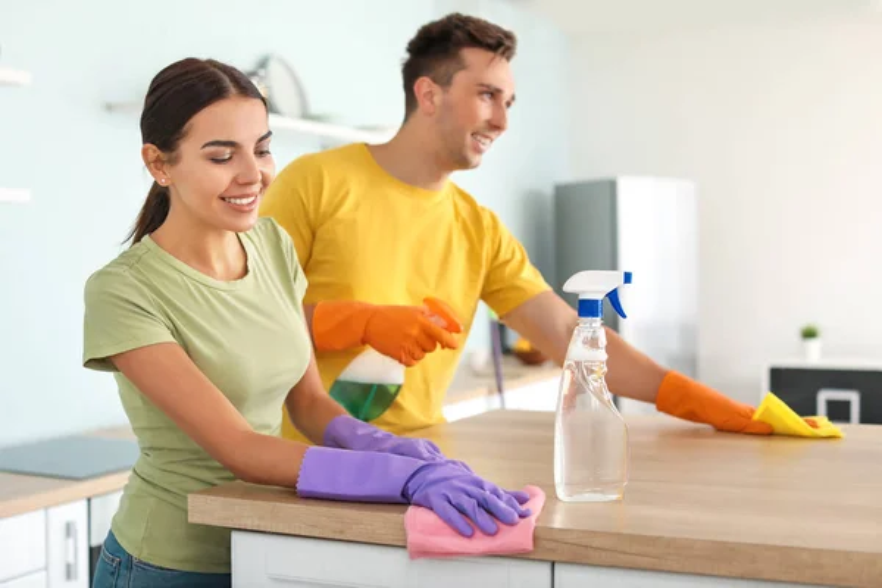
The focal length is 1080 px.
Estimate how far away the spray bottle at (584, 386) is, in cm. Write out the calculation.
Endpoints: (595, 270), (589, 502)
Physical span ≈ 27.9 cm
Span in pixels = √((595 - 589)² + (502 - 270)²) = 232 px
Depth = focal length × physical span / span in pixels = 1080 × 27.9 / 232 = 129.9 cm
